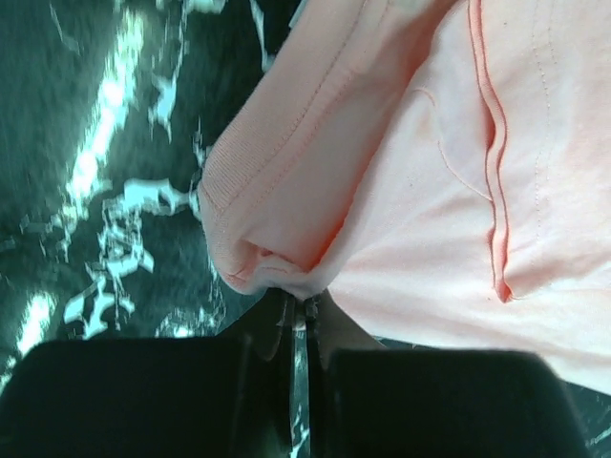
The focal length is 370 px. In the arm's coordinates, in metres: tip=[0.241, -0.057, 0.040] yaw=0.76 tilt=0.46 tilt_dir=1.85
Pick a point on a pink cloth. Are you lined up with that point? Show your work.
Pink cloth: at (412, 166)
Spot straight below the gripper: (289, 248)
Offset right in the image: about 0.053 m
Offset up in the image: about 0.039 m
Image right, in the arm's axes = (cos(yaw), sin(yaw)) = (cos(0.76), sin(0.76)) = (0.725, 0.689)
Image up, in the arm's axes = (-sin(yaw), cos(yaw)) = (-0.689, 0.725)
Move = offset right * image right + offset up * image up = 0.053 * (0.725, 0.689) + 0.039 * (-0.689, 0.725) = (0.012, 0.065) m
New position = tip + move = (0.241, -0.057) + (0.012, 0.065) = (0.253, 0.008) m
Length of the move = sqrt(0.012^2 + 0.065^2) = 0.066 m
Lined up (within 0.02 m)? 0.066 >= 0.02, so no
